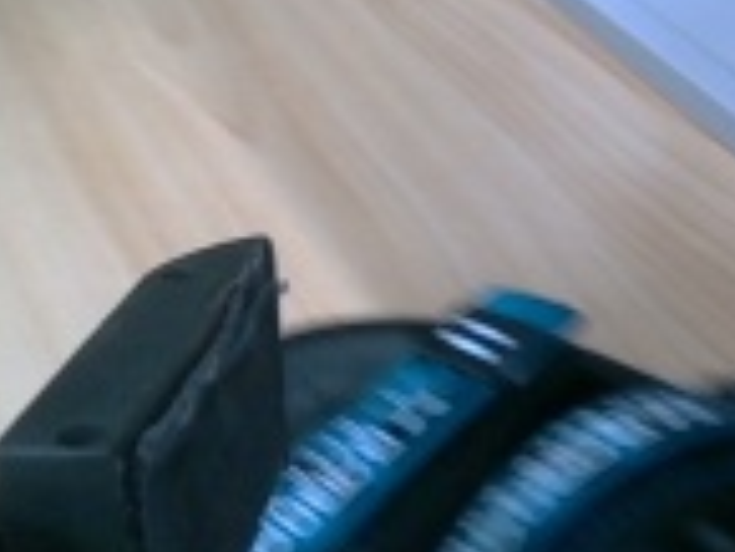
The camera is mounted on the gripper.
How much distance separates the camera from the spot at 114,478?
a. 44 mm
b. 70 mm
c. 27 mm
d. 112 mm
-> b.
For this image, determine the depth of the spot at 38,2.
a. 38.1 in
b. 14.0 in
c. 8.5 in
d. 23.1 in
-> b.
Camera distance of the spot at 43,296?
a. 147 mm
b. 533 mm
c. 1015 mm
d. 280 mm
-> d.
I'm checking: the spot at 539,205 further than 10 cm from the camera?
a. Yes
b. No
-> a.
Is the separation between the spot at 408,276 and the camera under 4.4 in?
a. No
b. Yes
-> a.
